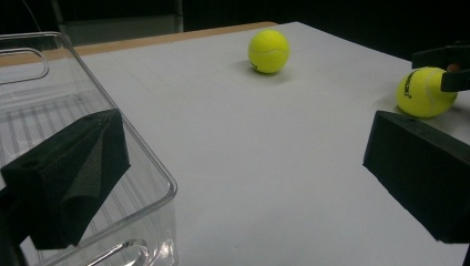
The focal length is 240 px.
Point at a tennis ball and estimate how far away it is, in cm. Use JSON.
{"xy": [423, 102], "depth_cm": 30.6}
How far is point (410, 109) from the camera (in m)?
0.32
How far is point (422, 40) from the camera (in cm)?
60.9
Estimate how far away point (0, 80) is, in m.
0.24
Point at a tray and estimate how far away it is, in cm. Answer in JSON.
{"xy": [52, 92], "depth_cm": 27.3}
